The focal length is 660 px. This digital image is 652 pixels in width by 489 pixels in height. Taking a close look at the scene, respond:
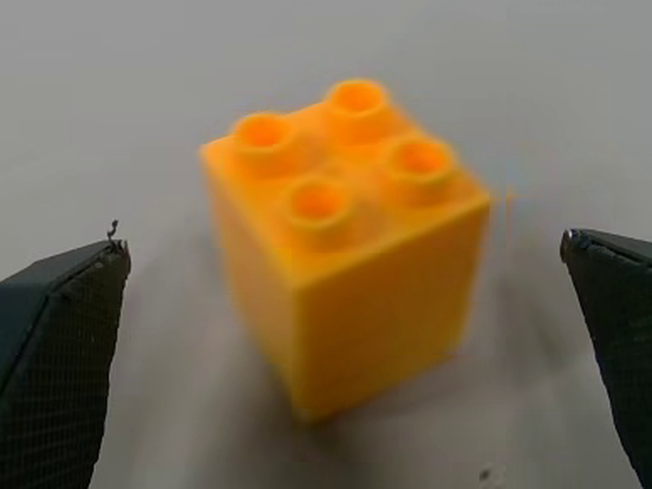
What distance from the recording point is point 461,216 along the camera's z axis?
0.088 metres

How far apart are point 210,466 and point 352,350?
0.095 feet

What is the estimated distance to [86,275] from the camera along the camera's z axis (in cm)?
8.1

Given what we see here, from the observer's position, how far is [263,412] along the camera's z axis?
0.350 feet

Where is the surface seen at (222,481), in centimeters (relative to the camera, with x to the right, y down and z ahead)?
(-1.6, 3.6, 10.0)

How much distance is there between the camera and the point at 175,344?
11.4cm

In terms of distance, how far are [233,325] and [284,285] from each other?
0.035 m

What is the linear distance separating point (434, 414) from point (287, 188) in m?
0.045

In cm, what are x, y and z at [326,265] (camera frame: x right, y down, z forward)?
(0.0, 0.3, 8.3)

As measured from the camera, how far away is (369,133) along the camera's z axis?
0.097 m

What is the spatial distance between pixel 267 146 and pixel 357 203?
1.8 cm

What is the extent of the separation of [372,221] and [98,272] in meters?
0.037

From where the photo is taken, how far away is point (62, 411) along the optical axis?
2.83 inches

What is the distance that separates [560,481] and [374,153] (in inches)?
2.19

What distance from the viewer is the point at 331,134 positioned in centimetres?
9.9

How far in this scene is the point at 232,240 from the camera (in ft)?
0.335

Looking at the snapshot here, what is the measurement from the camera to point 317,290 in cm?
8.3

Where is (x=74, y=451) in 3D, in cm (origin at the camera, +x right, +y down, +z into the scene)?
(-2.9, 2.4, 7.5)
